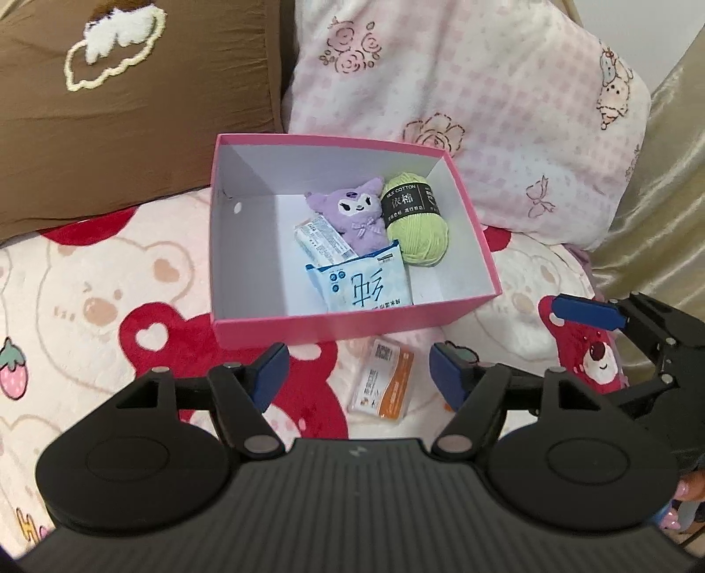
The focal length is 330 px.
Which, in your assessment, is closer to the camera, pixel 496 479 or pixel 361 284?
pixel 496 479

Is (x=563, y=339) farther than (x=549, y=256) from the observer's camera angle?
No

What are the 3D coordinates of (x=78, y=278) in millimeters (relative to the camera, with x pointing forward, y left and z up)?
(296, 339, -9)

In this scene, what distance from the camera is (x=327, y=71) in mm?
348

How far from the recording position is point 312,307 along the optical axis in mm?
372

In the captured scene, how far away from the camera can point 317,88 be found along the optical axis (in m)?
0.36

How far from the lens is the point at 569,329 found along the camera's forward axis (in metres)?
0.46

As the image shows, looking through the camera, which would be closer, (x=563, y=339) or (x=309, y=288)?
(x=309, y=288)

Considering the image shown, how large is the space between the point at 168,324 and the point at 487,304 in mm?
415

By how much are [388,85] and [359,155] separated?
9.8cm

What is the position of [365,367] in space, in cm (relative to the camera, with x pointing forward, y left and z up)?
(33.5, -1.0, -10.0)

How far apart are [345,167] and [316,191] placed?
5.8 centimetres

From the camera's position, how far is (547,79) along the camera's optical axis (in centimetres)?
34.5

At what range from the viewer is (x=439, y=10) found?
28.0cm

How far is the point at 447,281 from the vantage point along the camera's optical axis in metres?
0.42

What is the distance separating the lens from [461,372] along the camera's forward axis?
106 millimetres

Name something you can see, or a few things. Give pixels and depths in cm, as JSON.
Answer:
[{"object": "orange packet", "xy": [383, 383], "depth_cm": 33.0}]

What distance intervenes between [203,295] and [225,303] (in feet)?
0.09
